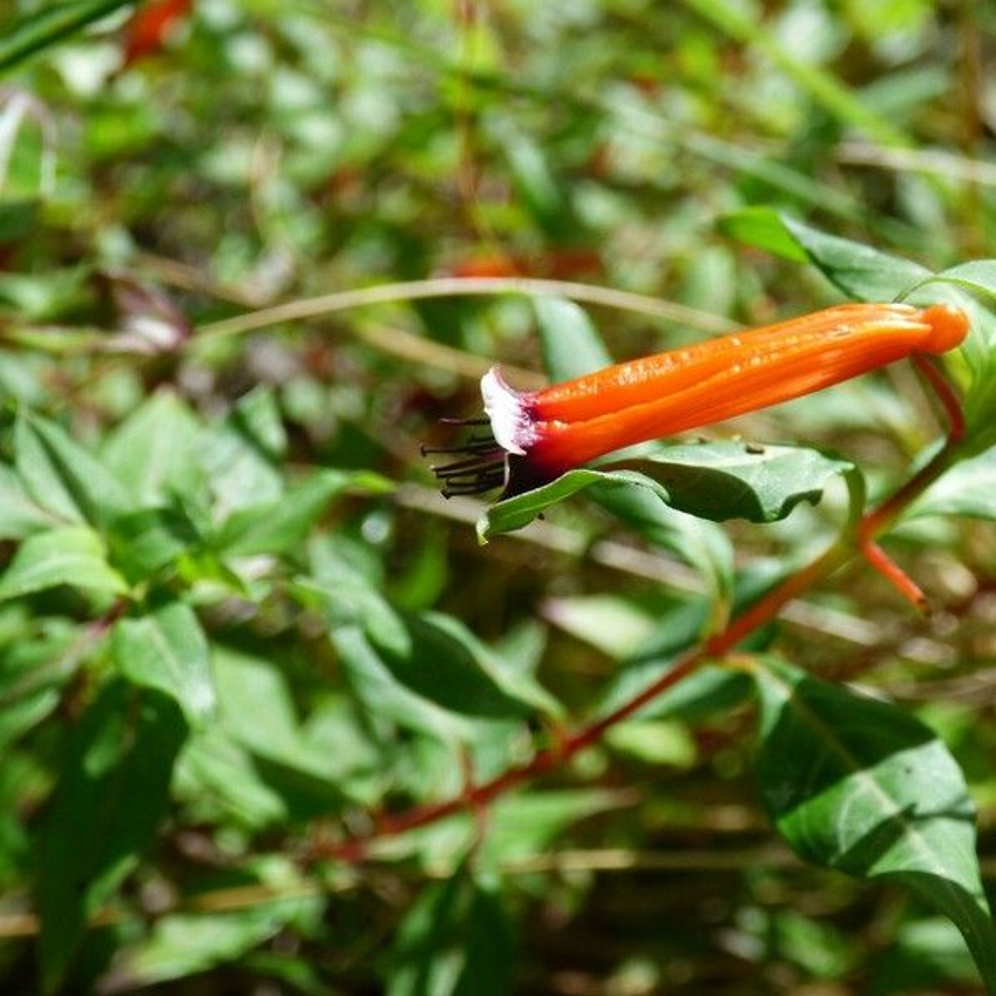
The distance from the camera to the pointed green leaf at (691, 485) comes out to 97 mm.
The flower tube at (684, 389) appears at a camera distance of 96 mm.
Along the viewing axis, the thin green stem at (457, 288) lies beyond the red stem at (688, 659) by 24 mm.
Along the camera's viewing axis, the dark purple stamen at (473, 463) is 101 mm out.
Checking the spot at (880, 610) against the white flower rim at (507, 414), the farther from the camera turns out to be the spot at (880, 610).
